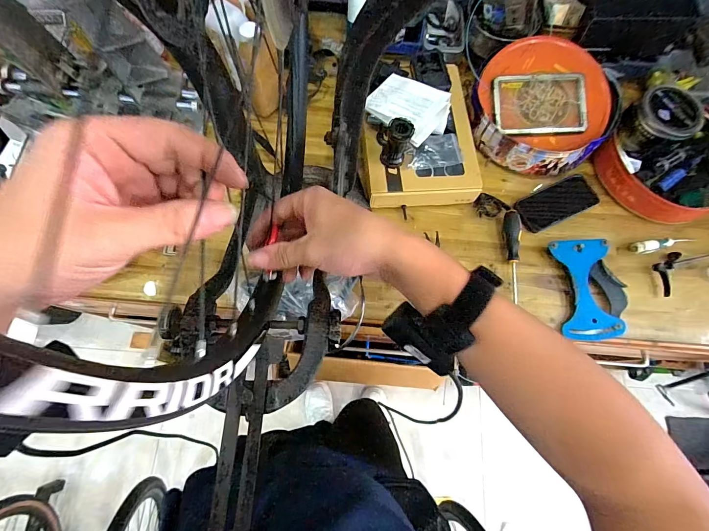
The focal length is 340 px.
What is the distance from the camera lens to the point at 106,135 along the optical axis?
0.535 ft

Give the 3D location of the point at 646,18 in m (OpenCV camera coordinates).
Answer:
(0.617, -0.524, 0.725)

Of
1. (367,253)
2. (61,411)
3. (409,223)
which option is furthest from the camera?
(409,223)

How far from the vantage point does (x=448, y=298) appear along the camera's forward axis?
24.9 centimetres

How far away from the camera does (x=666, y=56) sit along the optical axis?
2.519 feet

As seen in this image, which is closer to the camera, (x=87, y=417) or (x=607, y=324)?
(x=87, y=417)

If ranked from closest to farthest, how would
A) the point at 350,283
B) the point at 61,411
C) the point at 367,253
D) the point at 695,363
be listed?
the point at 61,411 → the point at 367,253 → the point at 350,283 → the point at 695,363

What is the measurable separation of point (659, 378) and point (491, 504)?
2.545ft

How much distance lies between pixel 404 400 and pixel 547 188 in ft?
2.928

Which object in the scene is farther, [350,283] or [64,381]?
[350,283]

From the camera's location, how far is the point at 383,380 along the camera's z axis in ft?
2.955

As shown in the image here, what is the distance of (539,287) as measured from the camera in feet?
2.230

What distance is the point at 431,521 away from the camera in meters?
0.399

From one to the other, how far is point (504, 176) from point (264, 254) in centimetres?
64.8

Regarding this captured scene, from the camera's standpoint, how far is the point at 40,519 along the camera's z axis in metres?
1.071

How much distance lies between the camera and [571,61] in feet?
2.352

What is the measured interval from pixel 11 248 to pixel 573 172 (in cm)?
90.6

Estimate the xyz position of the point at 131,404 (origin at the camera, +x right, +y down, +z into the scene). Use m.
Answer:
(-0.064, 0.040, 0.098)

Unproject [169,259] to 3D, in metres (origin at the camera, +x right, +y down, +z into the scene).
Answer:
(-0.364, -0.012, 0.673)

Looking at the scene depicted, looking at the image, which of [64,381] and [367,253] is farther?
[367,253]

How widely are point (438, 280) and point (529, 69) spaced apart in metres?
0.727

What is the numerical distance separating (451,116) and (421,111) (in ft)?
0.386

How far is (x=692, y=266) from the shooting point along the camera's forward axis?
0.677 meters
